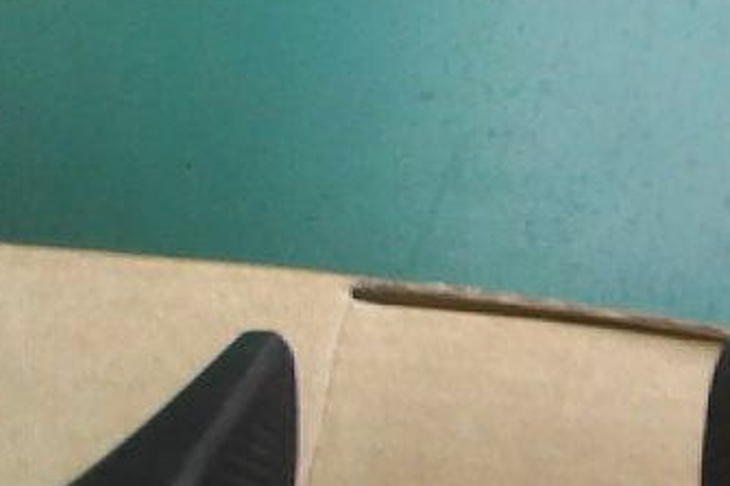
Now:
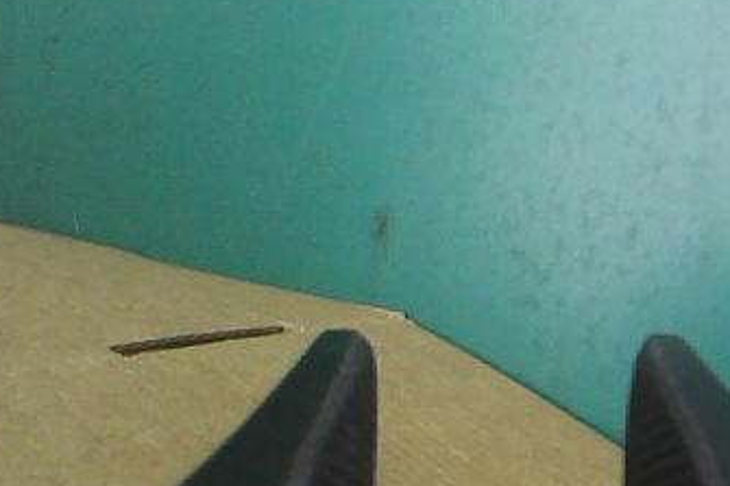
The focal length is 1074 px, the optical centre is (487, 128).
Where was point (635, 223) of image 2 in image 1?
[713, 298]
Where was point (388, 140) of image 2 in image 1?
[495, 238]
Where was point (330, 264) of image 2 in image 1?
hidden
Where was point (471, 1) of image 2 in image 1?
[560, 118]
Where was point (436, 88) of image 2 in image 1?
[534, 192]
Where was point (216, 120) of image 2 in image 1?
[340, 228]
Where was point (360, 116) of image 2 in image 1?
[469, 219]
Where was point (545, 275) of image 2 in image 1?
hidden
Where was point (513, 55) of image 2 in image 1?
[598, 162]
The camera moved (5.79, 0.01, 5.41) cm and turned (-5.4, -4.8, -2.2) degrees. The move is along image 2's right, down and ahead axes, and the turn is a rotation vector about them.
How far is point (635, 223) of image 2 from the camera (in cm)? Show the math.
In image 1: (713, 298)
Lens distortion: small
With the camera's turn undone = (713, 298) rotated by (5.4, 4.8, 2.2) degrees = (801, 208)
Shift in x = 801 - 635 = 166 px
Pixels from centre = 801 - 487 = 314 px
Depth = (focal length * move right - pixels from centre * move ahead) / shift = (1074 * 5.79 - 314 * 5.41) / 166 = (6218.46 - 1698.74) / 166 = 4519.72 / 166 = 27.2 cm
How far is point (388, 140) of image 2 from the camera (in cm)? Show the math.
In image 1: (495, 238)
Lens distortion: small
With the camera's turn undone = (495, 238) rotated by (5.4, 4.8, 2.2) degrees = (583, 139)
Shift in x = 583 - 388 = 195 px
Pixels from centre = 583 - 487 = 96 px
Depth = (focal length * move right - pixels from centre * move ahead) / shift = (1074 * 5.79 - 96 * 5.41) / 195 = (6218.46 - 519.36) / 195 = 5699.1 / 195 = 29.2 cm
